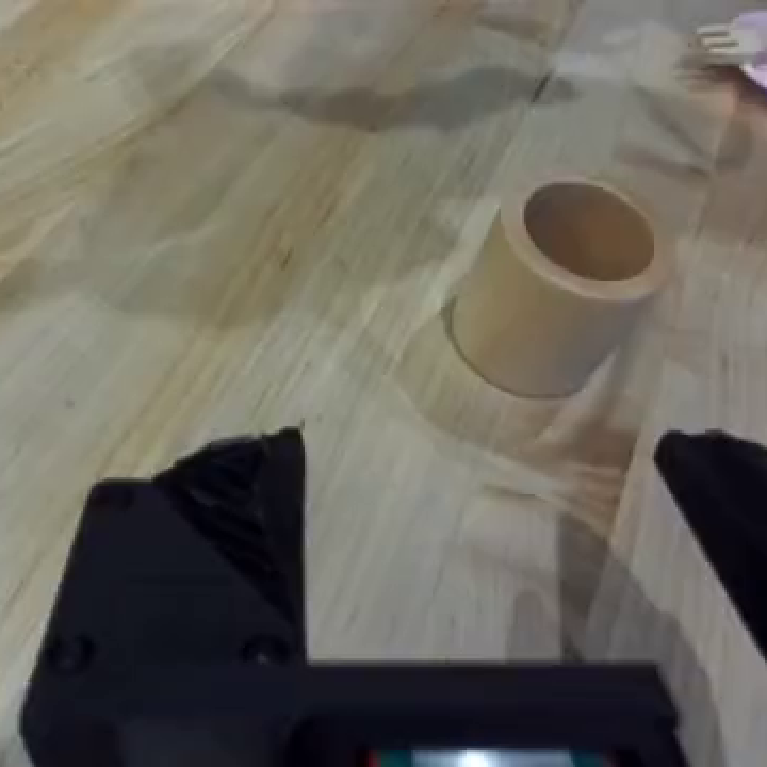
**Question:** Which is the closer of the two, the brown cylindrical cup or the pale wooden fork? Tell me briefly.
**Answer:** The brown cylindrical cup, by the look of it.

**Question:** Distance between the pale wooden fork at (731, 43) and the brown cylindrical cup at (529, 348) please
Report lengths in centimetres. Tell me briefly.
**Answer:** ~25.5 centimeters

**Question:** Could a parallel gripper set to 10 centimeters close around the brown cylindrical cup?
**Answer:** Yes.

